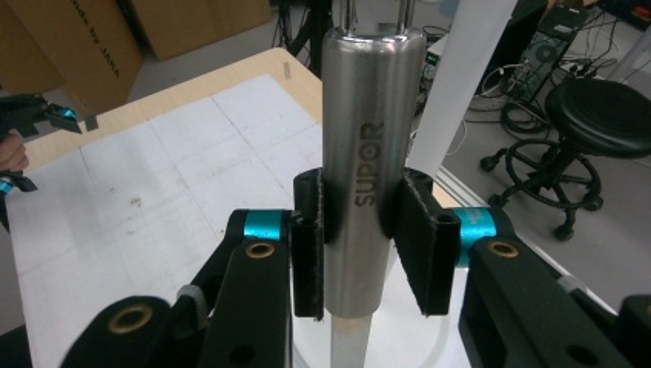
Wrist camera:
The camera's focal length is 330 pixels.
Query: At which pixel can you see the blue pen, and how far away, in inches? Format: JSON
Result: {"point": null, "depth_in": null}
Query: Point to the steel handle, then give the depth in inches. Format: JSON
Result: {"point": [369, 138], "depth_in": 3.3}
Query: camera to the surface at <297, 163> distance pls
[inches] Format: JSON
Result: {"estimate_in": 22.5}
Query: Point to the stool. Format: JSON
Result: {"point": [605, 108]}
Query: How far is the surface at <550, 75> from where the picture was taken? [inches] Format: JSON
Result: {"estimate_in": 63.9}
